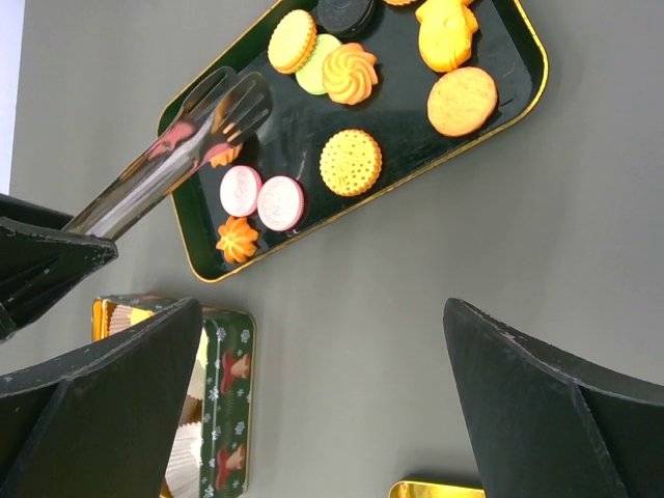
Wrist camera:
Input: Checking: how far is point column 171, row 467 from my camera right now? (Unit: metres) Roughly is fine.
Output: roughly 0.37 metres
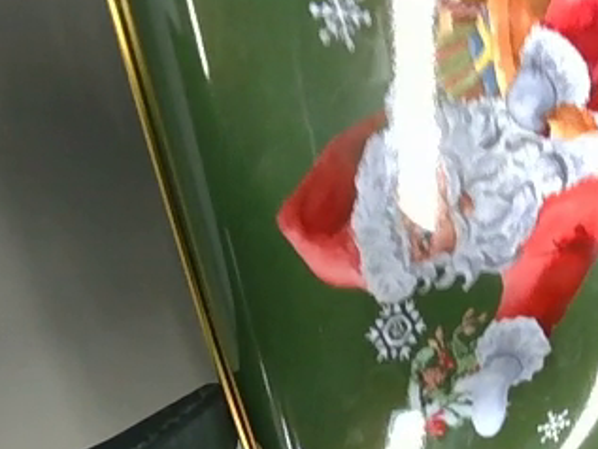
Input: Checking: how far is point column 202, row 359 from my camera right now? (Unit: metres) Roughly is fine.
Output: roughly 0.19 metres
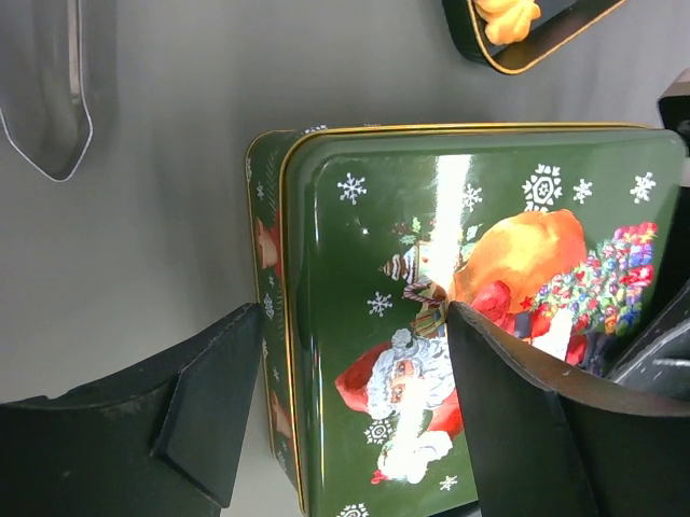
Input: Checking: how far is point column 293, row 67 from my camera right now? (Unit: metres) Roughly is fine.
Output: roughly 0.18 metres
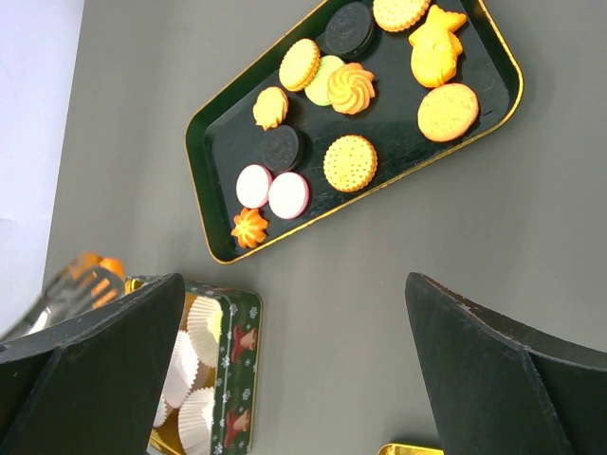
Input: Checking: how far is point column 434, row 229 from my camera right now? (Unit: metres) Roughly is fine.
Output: roughly 0.28 metres
